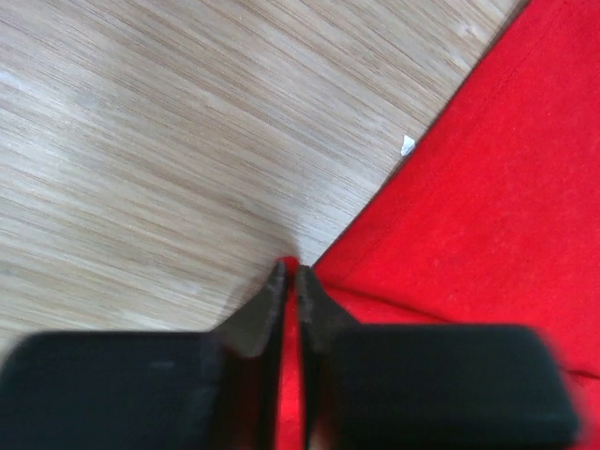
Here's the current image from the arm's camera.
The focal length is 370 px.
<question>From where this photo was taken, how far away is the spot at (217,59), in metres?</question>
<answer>0.121</answer>
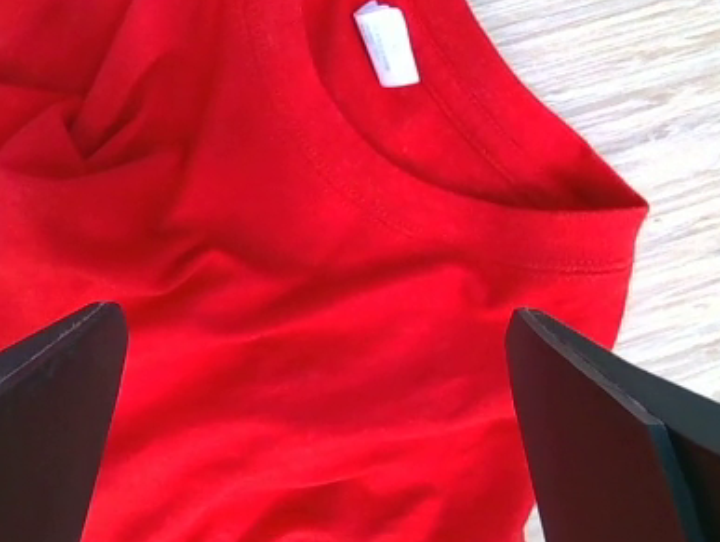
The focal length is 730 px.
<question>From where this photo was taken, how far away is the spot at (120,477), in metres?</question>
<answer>0.267</answer>
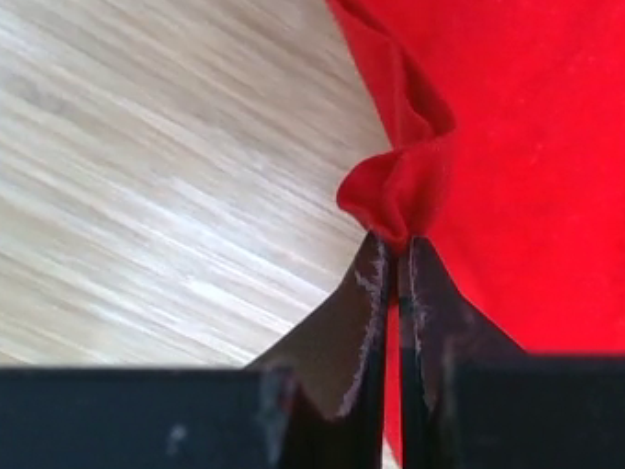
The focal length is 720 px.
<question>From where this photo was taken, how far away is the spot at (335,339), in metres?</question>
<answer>0.092</answer>
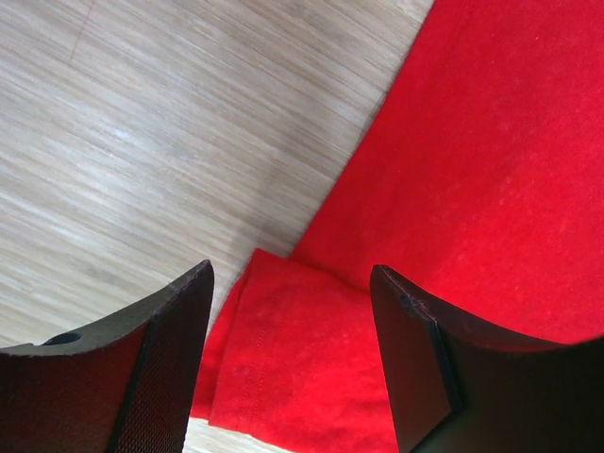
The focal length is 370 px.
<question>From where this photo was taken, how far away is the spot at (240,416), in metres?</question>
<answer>0.190</answer>
